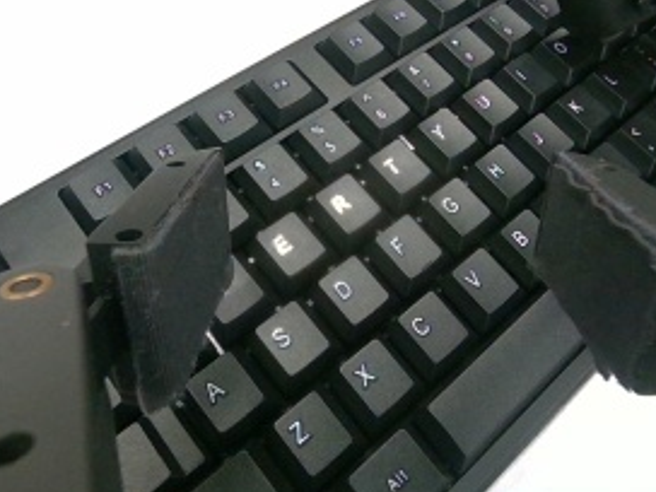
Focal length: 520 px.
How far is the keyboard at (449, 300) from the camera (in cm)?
14.7
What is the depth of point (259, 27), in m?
0.188
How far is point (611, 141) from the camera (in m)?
0.159
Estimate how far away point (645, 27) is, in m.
0.183
